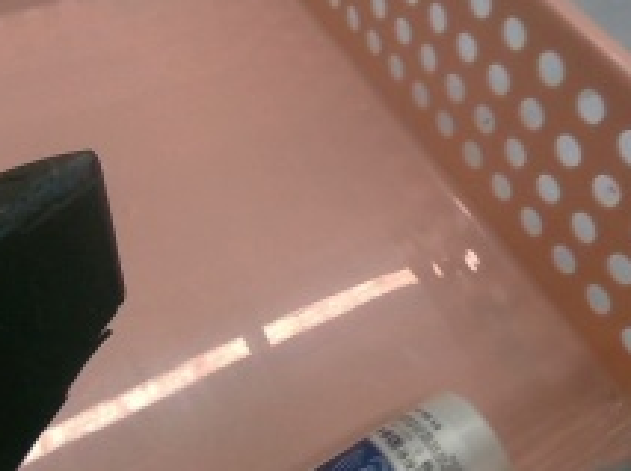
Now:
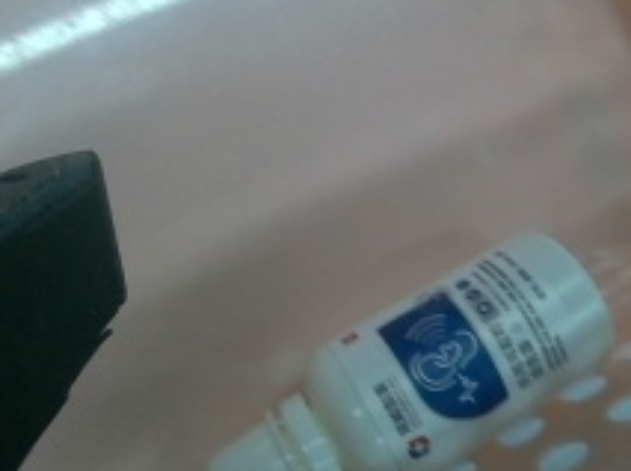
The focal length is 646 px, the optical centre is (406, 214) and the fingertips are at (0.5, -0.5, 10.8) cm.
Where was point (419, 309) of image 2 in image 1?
[345, 451]
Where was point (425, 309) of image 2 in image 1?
[349, 449]
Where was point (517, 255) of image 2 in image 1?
[428, 408]
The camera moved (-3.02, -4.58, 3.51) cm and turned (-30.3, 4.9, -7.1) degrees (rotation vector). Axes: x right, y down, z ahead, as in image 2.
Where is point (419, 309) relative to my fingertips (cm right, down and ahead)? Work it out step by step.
Match in image 1: (345, 451)
Lens distortion: small
Corrected for the turn = (345, 451) rotated by (30.3, -4.9, 7.1) degrees = (285, 87)
Disparity in y = 87 - 309 = -222 px
Pixels from centre = 87 - 214 = -127 px
Depth = (focal length * move down - pixels from centre * move ahead) / disparity = (646 * (-4.58) - (-127) * 3.51) / (-222) = (-2958.68 - (-445.77)) / (-222) = -2512.91 / (-222) = 11.3 cm
Right of the camera = (x - centre x) * depth / focal length = (419 - 406) * 11.3 / 646 = 0.2 cm
Down from the camera = (y - centre y) * depth / focal length = (309 - 214) * 11.3 / 646 = 1.7 cm
Offset = (right, down, depth) - fingertips = (0.2, 1.7, 11.3) - (0.5, -0.5, 10.8) = (-0.3, 2.2, 0.5) cm
Between the fingers? no
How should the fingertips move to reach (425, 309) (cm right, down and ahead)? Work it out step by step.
Match in image 1: (349, 449)
Lens distortion: small
Corrected for the turn = (349, 449) rotated by (30.3, -4.9, 7.1) degrees = (289, 86)
Disparity in y = 86 - 309 = -223 px
Pixels from centre = 86 - 214 = -128 px
Depth = (focal length * move down - pixels from centre * move ahead) / disparity = (646 * (-4.58) - (-128) * 3.51) / (-223) = (-2958.68 - (-449.28)) / (-223) = -2509.4 / (-223) = 11.3 cm
Right of the camera = (x - centre x) * depth / focal length = (425 - 406) * 11.3 / 646 = 0.3 cm
Down from the camera = (y - centre y) * depth / focal length = (309 - 214) * 11.3 / 646 = 1.7 cm
Offset = (right, down, depth) - fingertips = (0.3, 1.7, 11.3) - (0.5, -0.5, 10.8) = (-0.2, 2.2, 0.5) cm
Between the fingers? no
